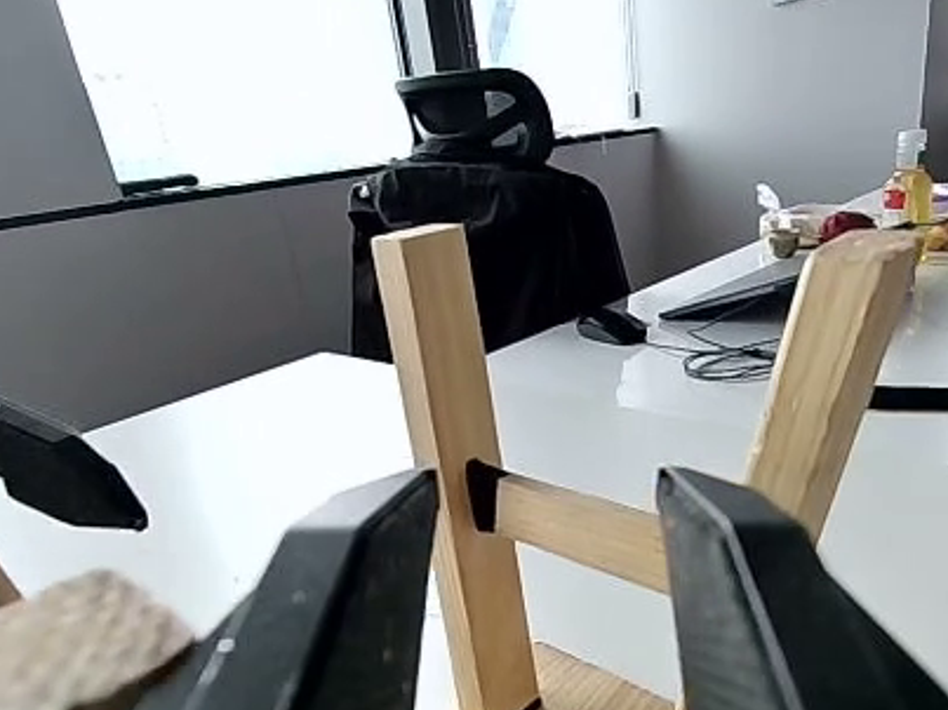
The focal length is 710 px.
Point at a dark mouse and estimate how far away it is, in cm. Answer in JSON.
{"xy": [608, 325], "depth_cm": 93.0}
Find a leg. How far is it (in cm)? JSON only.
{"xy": [419, 262], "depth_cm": 26.4}
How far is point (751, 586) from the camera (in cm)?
7.0
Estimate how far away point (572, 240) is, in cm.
104.2
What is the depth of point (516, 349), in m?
0.951
